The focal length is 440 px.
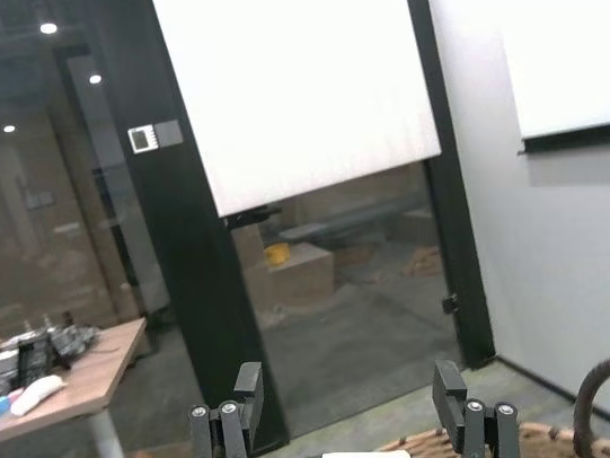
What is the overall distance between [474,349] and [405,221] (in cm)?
69.8

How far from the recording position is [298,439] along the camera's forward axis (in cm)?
188.2

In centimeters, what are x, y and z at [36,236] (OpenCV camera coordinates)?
(-95.9, 2.8, 160.7)

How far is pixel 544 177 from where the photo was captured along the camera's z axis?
1493 mm

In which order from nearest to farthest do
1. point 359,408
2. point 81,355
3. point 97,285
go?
point 81,355
point 97,285
point 359,408

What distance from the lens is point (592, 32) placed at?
1.17 meters

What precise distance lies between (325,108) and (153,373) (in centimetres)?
124.9

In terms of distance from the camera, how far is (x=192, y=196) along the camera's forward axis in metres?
1.70

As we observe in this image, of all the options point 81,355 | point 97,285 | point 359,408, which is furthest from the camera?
point 359,408

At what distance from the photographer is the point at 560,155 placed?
1.40 m

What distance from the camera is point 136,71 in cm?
163.1

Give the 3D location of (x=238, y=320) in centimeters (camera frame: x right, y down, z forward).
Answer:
(-26.6, 37.1, 178.0)

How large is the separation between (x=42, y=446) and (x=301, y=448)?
102.5 cm

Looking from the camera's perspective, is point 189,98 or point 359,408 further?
point 359,408

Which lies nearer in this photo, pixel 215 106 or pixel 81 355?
pixel 81 355

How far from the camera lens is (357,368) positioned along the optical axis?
1.97 meters

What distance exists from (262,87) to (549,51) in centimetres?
99.0

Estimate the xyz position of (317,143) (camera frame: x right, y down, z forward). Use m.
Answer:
(0.052, -0.341, 1.798)

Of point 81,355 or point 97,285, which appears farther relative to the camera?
point 97,285

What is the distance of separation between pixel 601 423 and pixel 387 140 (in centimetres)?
133.2

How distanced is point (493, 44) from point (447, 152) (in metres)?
0.48

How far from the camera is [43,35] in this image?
156.8 centimetres

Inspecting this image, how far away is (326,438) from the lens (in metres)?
1.84
